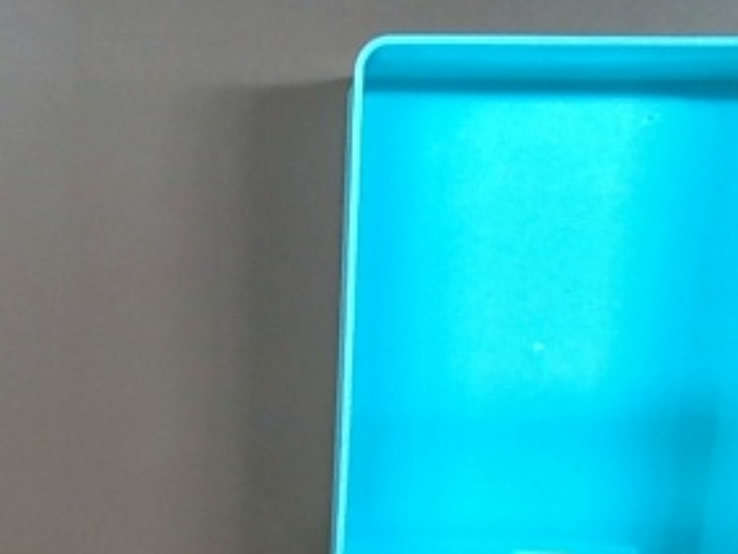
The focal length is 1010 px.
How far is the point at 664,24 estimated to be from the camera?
58.8 cm

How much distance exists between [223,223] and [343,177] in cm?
7.1

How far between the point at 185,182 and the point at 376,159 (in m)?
0.107

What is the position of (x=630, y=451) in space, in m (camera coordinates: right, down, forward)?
(0.151, 0.104, 0.612)

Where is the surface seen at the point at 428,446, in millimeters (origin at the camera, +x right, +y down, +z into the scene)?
(34, 100, 596)

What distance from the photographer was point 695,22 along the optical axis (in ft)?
1.935

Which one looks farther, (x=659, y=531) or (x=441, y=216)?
(x=659, y=531)

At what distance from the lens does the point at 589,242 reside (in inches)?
23.39

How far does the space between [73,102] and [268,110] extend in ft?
0.350

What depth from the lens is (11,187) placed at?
1.793 ft

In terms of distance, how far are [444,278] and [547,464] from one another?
5.04 inches

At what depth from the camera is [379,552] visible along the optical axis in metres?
0.599

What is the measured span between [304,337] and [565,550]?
0.204m

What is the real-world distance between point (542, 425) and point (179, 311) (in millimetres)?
221

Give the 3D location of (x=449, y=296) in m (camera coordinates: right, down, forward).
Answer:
(0.043, 0.012, 0.587)

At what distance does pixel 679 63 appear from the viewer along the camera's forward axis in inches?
21.07

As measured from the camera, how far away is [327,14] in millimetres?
561

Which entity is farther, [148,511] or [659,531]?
[659,531]

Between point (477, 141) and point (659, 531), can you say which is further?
point (659, 531)

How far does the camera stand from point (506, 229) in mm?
587

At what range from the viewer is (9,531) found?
22.34 inches
